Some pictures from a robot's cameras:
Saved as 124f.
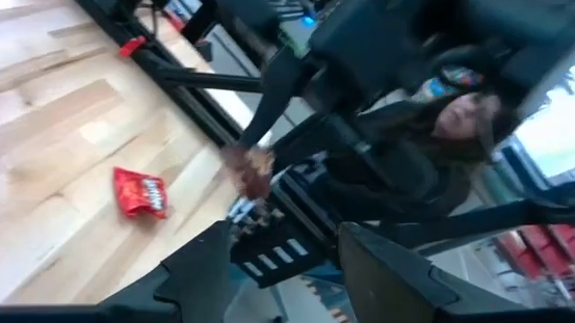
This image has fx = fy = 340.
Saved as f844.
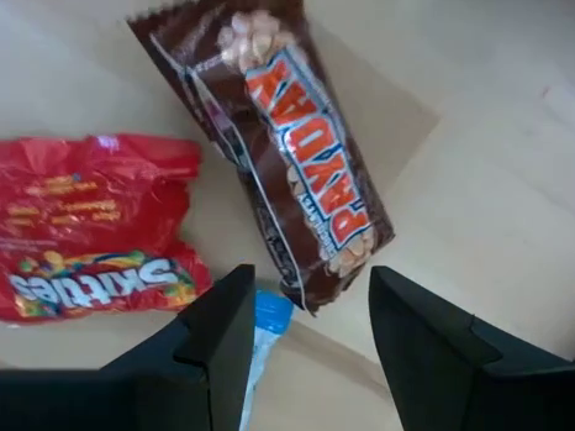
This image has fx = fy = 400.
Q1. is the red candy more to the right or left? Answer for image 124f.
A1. Left.

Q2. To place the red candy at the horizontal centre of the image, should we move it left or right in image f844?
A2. Right.

